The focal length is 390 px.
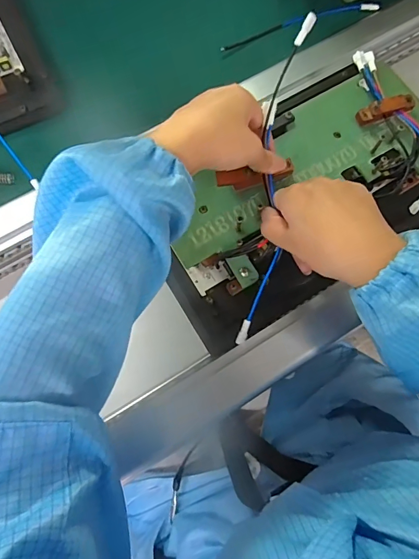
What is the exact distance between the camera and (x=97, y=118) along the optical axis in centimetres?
44.2

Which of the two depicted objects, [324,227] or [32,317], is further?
[324,227]

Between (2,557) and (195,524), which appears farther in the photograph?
(195,524)

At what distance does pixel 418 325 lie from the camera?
0.824 feet

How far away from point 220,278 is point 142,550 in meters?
0.380

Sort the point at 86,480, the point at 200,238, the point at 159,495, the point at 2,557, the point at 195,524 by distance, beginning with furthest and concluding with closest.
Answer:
1. the point at 159,495
2. the point at 195,524
3. the point at 200,238
4. the point at 86,480
5. the point at 2,557

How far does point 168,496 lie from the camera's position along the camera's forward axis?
49.8cm

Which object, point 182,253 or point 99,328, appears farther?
point 182,253

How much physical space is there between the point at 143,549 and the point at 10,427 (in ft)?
1.323

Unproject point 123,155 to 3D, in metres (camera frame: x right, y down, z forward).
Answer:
(-0.052, -0.076, 0.235)

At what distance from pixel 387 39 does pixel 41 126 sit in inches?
16.75

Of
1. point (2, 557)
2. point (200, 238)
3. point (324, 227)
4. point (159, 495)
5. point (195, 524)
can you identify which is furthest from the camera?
point (159, 495)

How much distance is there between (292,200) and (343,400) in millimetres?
314

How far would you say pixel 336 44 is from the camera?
0.469 metres

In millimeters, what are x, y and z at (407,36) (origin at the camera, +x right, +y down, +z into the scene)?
(246, -302, 471)

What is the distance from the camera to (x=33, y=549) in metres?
0.177

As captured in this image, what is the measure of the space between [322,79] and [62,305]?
0.412 m

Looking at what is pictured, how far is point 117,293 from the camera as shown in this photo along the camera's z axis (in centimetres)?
24.0

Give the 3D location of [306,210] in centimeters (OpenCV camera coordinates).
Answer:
(7.4, -5.3, 29.5)

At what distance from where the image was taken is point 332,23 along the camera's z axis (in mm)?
469

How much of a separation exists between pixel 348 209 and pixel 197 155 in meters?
0.119

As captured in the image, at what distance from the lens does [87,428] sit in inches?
8.73

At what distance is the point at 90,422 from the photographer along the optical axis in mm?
224
